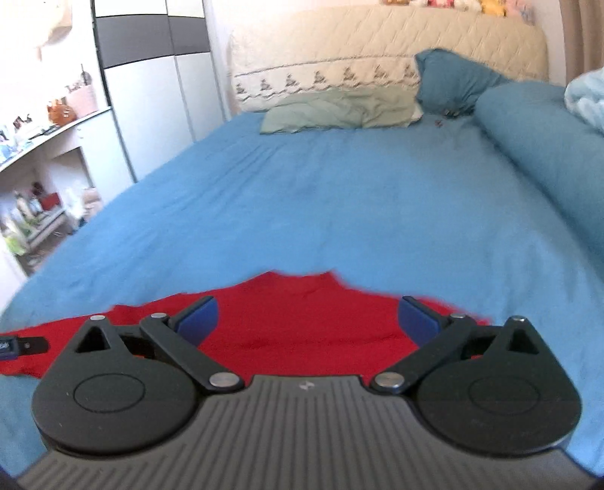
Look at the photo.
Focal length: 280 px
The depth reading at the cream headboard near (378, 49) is 1.103 m.
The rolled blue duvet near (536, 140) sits 0.452 m from the camera.
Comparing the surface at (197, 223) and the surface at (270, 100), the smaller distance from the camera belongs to the surface at (197, 223).
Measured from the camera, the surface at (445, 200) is 0.431 m away.
